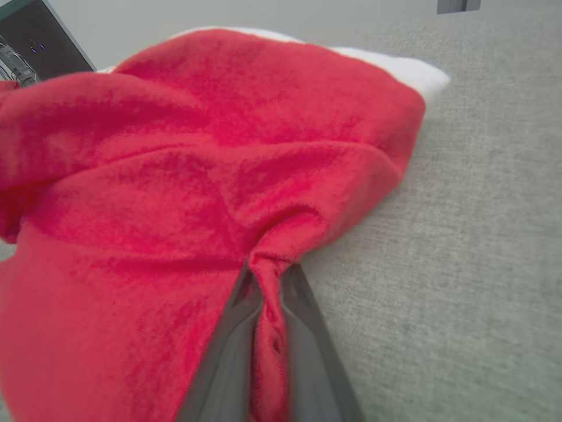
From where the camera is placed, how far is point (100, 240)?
0.335 feet

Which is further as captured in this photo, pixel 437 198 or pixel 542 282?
pixel 437 198

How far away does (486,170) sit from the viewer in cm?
9.8

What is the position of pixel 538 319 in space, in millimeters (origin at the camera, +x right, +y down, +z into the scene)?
(61, 26, 68)

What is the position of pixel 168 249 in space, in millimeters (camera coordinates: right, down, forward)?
(-40, 14, 98)

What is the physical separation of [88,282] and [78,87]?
0.230 feet

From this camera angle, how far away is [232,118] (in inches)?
4.34

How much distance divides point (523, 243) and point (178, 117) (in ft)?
0.383

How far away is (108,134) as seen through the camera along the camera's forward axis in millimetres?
108

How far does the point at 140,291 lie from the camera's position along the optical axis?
9.1 centimetres

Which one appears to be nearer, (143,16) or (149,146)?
(149,146)

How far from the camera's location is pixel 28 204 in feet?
0.369

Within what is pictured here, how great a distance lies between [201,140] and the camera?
4.31 inches

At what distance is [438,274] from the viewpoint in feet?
0.265

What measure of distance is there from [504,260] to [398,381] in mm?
43

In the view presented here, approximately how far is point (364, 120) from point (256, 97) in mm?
40

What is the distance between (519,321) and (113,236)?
0.407ft

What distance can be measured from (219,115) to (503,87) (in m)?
0.114

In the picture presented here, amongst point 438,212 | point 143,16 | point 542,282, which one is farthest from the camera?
point 143,16

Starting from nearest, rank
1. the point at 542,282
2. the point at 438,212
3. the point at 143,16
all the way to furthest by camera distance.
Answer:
the point at 542,282 < the point at 438,212 < the point at 143,16

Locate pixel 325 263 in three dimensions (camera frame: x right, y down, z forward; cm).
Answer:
(1.4, 1.7, 9.3)

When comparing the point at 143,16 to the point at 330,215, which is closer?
the point at 330,215

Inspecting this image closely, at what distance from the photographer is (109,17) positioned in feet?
2.451
